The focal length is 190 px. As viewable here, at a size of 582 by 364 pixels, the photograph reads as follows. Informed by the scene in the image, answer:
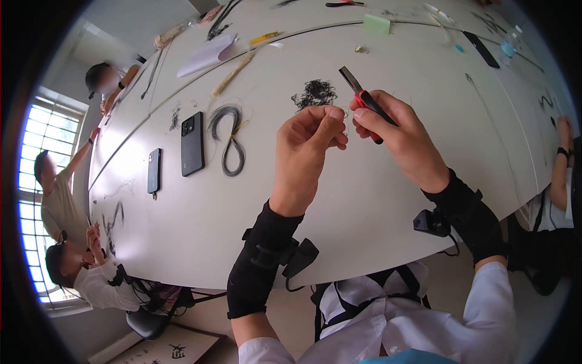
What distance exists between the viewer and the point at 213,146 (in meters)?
0.386

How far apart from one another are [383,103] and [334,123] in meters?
0.068

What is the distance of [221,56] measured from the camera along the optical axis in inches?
15.39

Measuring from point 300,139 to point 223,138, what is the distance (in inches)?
10.00

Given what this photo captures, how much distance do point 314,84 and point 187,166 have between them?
1.146ft

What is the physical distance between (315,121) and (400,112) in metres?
0.107

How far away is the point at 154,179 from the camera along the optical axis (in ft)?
1.358

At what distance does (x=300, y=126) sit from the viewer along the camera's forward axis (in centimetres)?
21.6

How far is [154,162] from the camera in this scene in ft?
1.378

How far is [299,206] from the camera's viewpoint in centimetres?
21.5

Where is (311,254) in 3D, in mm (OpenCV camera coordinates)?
(11, 87, 250)

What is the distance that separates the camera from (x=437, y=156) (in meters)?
0.166

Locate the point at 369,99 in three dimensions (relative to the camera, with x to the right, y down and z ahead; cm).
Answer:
(7.5, -10.4, 18.3)

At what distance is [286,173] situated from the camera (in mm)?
197

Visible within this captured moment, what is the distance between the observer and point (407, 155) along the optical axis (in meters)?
0.166

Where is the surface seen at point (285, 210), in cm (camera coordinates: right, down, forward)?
(-2.0, 2.1, 20.8)

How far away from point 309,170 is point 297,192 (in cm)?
2.7
